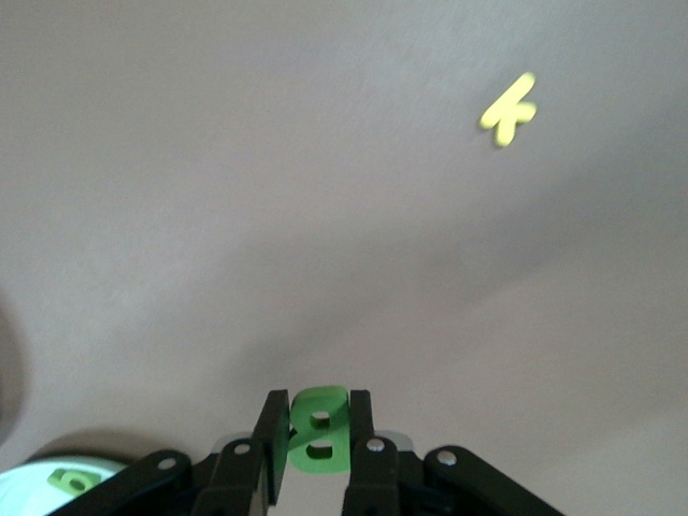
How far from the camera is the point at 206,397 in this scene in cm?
28.9

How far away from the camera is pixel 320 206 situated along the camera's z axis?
25.5 centimetres

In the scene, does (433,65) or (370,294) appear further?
(370,294)

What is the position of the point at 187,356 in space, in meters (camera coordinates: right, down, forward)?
(-0.108, 0.066, 0.283)

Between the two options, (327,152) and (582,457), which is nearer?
(327,152)

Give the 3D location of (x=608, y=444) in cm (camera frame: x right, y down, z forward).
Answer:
(17.8, 12.5, 27.8)

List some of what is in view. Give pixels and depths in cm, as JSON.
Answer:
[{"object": "green letter", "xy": [321, 435], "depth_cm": 15.0}]

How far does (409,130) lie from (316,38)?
74mm

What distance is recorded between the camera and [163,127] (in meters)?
0.250

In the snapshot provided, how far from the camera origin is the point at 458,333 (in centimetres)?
26.8

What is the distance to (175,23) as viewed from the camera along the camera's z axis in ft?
0.777

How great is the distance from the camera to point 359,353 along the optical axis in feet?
0.901

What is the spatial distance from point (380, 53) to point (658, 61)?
0.501 ft

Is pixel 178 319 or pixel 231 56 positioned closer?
pixel 231 56

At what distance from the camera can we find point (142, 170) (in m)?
0.257

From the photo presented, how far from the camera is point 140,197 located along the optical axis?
260 mm

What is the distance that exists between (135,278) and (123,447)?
0.131m

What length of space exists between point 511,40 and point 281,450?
0.235 metres
